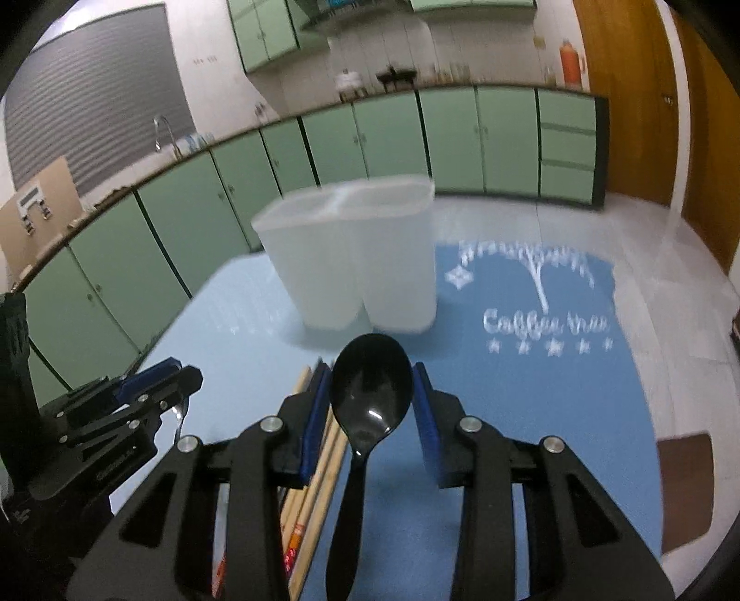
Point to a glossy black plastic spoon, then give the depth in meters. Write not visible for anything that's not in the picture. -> (370, 393), 0.11m
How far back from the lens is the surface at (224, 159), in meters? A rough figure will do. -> 1.31
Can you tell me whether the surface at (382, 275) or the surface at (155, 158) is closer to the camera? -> surface at (382, 275)
